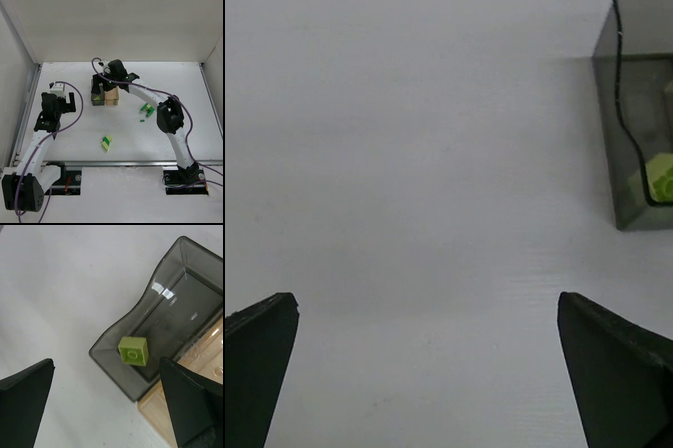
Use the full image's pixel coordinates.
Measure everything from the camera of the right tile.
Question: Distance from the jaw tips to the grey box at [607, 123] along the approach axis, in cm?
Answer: 20.5

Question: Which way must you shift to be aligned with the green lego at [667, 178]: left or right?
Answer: right

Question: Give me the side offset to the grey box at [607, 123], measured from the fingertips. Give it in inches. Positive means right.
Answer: 5.2

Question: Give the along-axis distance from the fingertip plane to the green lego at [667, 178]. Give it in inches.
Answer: 5.9

